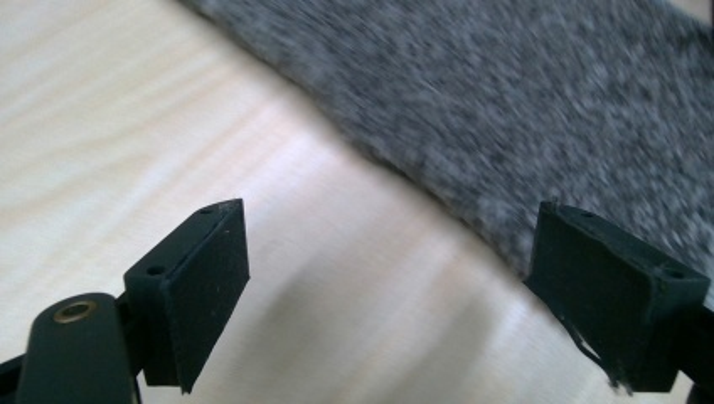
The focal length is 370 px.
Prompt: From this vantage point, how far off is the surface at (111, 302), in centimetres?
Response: Around 6.3 cm

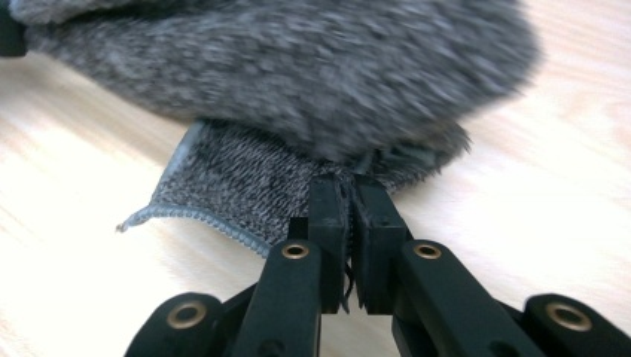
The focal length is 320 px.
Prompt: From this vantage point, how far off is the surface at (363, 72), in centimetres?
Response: Around 8.1 cm

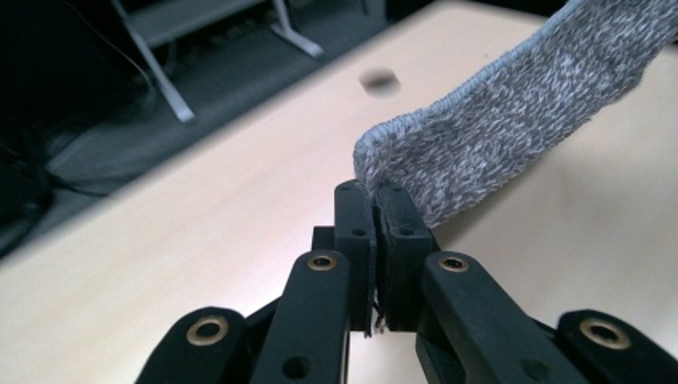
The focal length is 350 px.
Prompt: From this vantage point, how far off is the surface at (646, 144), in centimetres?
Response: Around 33.1 cm

